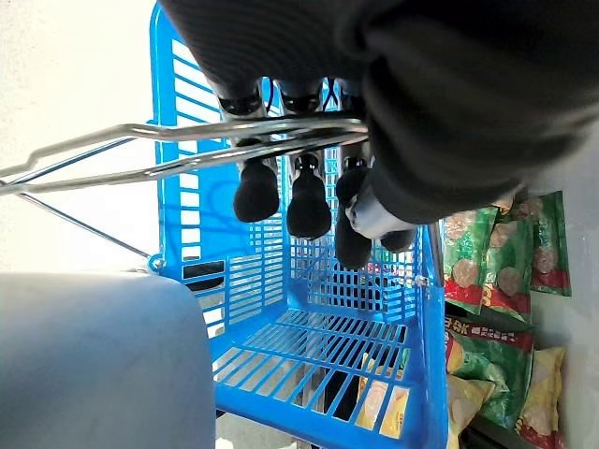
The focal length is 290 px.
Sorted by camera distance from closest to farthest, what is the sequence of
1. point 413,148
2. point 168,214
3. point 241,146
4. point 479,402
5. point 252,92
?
point 413,148, point 252,92, point 241,146, point 168,214, point 479,402

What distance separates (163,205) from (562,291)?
2.257ft

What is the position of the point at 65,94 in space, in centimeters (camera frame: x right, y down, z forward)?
(-69.6, -42.6, 84.5)

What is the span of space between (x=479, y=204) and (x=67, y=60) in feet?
3.877

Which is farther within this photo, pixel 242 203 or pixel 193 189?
pixel 193 189

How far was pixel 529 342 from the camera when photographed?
580mm

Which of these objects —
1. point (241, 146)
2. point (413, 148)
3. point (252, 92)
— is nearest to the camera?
point (413, 148)

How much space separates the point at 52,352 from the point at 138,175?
0.267 ft

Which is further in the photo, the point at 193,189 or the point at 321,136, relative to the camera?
the point at 193,189

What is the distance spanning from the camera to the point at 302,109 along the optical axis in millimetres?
111

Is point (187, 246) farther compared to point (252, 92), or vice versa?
point (187, 246)

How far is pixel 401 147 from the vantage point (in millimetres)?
63

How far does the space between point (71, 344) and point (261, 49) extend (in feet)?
0.364

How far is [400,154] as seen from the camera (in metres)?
0.065

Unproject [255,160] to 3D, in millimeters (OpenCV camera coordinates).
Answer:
(-22, -35, 128)

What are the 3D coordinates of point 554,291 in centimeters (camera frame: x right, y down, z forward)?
(47.7, 9.6, 56.4)

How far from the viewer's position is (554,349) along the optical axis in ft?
1.800

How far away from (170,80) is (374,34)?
257 millimetres

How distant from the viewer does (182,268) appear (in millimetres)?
291

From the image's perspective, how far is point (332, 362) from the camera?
0.309m

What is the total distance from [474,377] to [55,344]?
0.730 meters

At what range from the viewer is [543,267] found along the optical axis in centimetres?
58.2

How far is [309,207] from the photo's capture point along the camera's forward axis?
135 mm
